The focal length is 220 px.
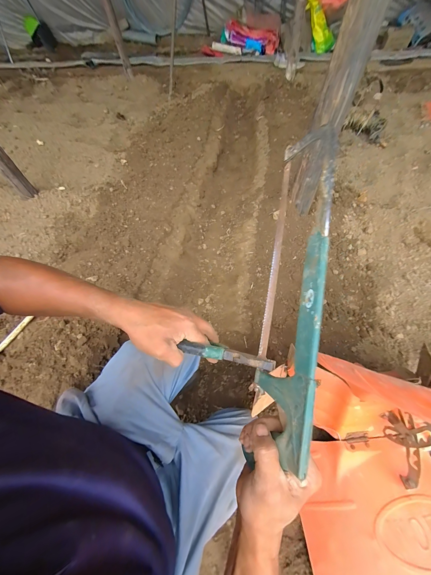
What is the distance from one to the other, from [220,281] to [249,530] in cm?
101.1

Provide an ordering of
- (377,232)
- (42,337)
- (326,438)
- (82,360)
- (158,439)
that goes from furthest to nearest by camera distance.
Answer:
(377,232) > (42,337) > (82,360) > (326,438) > (158,439)

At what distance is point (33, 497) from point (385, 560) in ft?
2.34

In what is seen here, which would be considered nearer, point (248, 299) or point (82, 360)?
point (82, 360)

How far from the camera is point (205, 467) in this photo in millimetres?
499

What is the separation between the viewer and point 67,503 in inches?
8.55

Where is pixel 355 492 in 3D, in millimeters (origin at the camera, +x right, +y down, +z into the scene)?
(343, 504, 533)

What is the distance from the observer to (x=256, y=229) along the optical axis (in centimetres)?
119.0

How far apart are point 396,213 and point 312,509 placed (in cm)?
141.1

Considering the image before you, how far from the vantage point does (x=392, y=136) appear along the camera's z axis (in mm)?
1674

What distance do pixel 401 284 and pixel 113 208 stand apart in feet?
5.14

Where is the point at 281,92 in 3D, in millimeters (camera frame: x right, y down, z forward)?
(646, -1916, 2136)

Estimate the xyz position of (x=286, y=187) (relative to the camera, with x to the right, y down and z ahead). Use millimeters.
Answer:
(111, -155, 339)

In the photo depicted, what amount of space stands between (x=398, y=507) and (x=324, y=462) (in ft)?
0.54

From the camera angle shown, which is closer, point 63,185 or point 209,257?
point 209,257

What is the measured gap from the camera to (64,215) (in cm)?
138.0

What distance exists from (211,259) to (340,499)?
1090 millimetres

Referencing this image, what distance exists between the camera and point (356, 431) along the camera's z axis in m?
0.57

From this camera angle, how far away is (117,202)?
1385 millimetres

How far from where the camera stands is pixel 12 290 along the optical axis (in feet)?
0.99

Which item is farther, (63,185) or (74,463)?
(63,185)

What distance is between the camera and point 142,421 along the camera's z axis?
0.46 m

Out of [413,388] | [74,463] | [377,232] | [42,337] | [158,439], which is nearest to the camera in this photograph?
[74,463]
